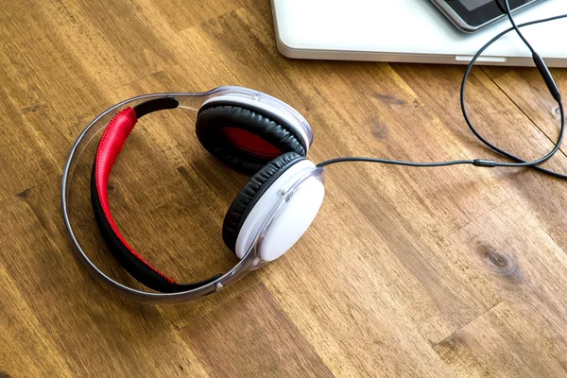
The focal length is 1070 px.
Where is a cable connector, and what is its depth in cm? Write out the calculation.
Pixel: (547, 77)
Endpoints: (534, 52), (560, 101)
Span in pixels = sqrt((560 - 534)^2 + (101 - 52)^2) = 55 px
Real span ≈ 4.5 cm
Depth = focal length * real span / span in pixels = 1070 * 4.5 / 55 = 87.5 cm
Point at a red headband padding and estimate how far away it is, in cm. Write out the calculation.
Pixel: (106, 215)
Endpoints: (108, 125), (147, 285)
Span in pixels = sqrt((147 - 108)^2 + (285 - 125)^2) = 165 px
Real span ≈ 11.5 cm
Depth = focal length * real span / span in pixels = 1070 * 11.5 / 165 = 74.6 cm
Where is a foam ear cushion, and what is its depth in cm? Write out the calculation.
Pixel: (246, 136)
Endpoints: (196, 125), (306, 148)
Span in pixels = sqrt((306 - 196)^2 + (148 - 125)^2) = 112 px
Real span ≈ 8.0 cm
Depth = focal length * real span / span in pixels = 1070 * 8.0 / 112 = 76.4 cm
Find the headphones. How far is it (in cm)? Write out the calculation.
Pixel: (238, 147)
Endpoints: (66, 217), (310, 161)
Span in pixels = sqrt((310 - 66)^2 + (217 - 161)^2) = 250 px
Real span ≈ 17.3 cm
Depth = focal length * real span / span in pixels = 1070 * 17.3 / 250 = 74.0 cm
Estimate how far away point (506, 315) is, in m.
0.77
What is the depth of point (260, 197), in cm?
71.4
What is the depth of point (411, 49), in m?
0.86
